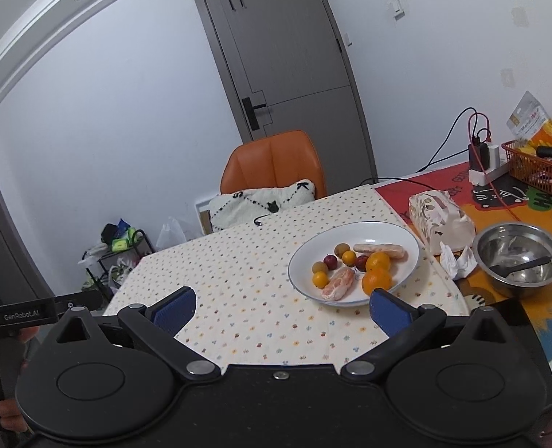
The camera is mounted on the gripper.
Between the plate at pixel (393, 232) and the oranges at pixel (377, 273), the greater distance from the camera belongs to the plate.
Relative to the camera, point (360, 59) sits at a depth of 1.428 meters.
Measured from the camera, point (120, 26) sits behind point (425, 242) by 0.984 meters.
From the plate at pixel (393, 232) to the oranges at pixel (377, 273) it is 0.121 meters.
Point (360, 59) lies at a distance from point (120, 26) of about 1.761 meters.
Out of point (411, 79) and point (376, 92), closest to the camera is point (411, 79).
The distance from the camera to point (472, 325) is 0.065 meters.
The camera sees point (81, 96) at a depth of 1.568 meters.
